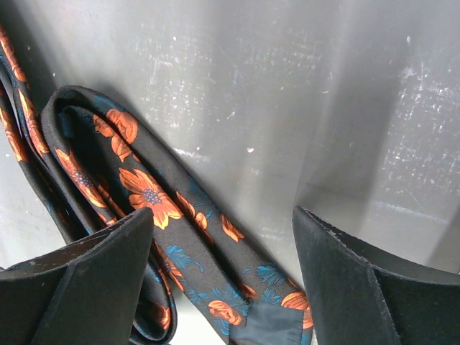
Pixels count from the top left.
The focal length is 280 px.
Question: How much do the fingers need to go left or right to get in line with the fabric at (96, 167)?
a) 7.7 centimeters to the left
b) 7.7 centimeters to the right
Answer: a

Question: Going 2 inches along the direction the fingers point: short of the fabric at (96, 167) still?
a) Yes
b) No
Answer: b

